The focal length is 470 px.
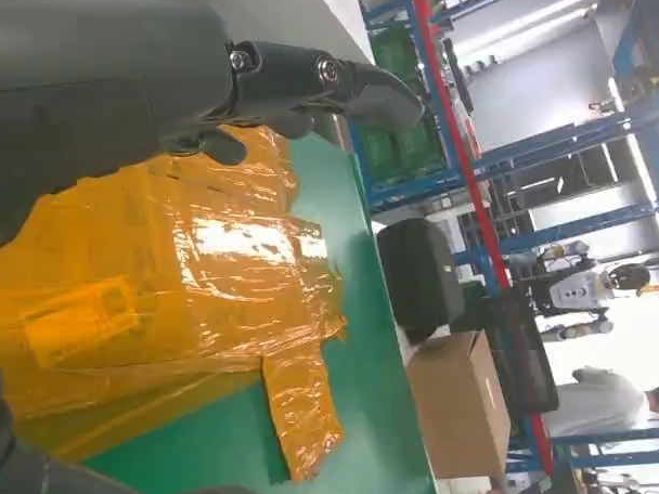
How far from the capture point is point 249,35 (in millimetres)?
1150

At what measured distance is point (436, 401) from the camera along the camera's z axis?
0.889 metres

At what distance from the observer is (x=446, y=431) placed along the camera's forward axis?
0.879m

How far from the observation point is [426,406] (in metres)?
0.897

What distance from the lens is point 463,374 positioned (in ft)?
2.871
